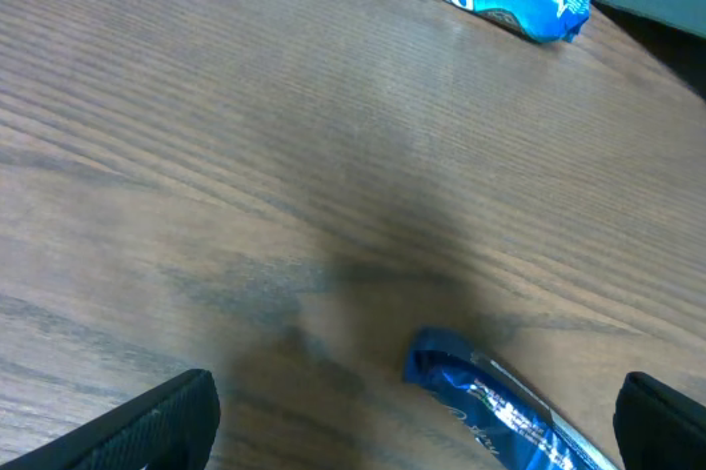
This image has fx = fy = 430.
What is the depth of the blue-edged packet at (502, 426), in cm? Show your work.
Physical size ≈ 3.2 cm
Edge pixels: (485, 447), (532, 393)
Apparent size = sqrt((532 - 485)^2 + (447 - 393)^2) = 72 px
Distance = focal length * physical size / apparent size = 430 * 3.2 / 72 = 19.1 cm
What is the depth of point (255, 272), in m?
0.195
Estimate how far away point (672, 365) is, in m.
0.227
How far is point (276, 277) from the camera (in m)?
0.196
